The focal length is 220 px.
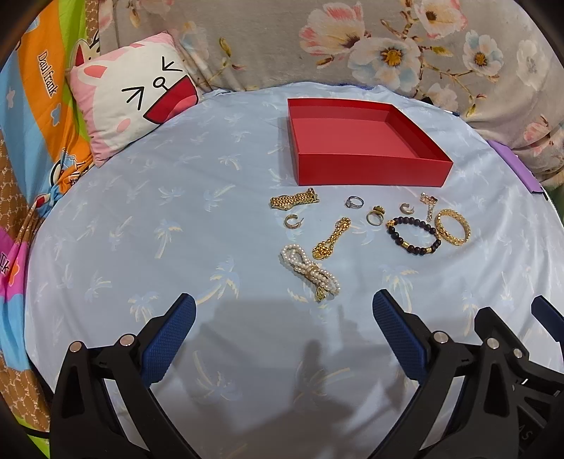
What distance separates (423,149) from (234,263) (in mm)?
362

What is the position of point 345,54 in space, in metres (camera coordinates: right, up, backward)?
(0.176, 0.485, -0.440)

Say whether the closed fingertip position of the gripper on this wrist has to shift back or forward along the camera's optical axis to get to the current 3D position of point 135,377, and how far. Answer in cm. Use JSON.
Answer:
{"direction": "back", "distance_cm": 8.7}

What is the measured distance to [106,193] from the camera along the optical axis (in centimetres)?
30.0

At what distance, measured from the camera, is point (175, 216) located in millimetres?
252

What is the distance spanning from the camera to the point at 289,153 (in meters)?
0.335

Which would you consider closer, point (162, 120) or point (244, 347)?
point (244, 347)

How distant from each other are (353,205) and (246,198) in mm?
131

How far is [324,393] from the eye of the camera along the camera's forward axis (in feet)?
0.423

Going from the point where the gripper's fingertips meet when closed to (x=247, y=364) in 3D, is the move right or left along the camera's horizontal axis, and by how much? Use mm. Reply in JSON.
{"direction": "left", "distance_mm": 27}

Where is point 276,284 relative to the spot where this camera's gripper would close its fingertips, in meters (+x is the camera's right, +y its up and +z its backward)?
(-0.005, -0.015, -0.062)

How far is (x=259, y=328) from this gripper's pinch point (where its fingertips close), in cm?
6.3

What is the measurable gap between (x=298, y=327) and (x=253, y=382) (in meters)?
0.060

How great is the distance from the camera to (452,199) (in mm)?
260

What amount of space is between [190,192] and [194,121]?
0.286 m

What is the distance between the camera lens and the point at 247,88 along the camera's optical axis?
0.577 m

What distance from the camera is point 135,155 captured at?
0.383 m

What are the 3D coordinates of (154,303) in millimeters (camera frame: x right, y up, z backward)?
(-126, -73, -179)

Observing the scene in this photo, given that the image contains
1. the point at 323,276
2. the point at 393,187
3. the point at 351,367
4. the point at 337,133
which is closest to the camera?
the point at 351,367

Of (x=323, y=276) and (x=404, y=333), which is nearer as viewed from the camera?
(x=404, y=333)

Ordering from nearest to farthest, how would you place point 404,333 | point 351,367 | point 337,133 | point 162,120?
1. point 404,333
2. point 351,367
3. point 337,133
4. point 162,120

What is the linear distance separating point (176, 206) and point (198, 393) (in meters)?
0.224

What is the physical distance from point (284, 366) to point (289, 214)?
16.2 cm

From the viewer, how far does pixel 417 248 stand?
0.202 m

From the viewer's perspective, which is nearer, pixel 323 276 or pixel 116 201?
pixel 323 276

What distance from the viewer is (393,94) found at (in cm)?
46.7

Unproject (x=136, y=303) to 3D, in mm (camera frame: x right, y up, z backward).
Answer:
(-150, -76, -177)
